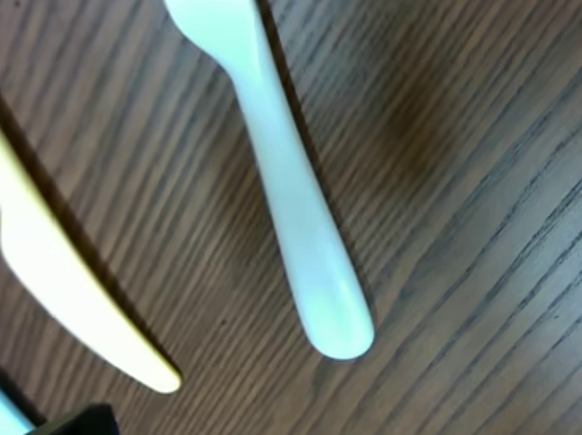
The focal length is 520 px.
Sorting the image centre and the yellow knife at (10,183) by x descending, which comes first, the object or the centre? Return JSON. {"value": "the centre"}
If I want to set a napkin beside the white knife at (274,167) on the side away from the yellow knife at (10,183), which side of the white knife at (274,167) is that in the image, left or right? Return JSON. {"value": "right"}
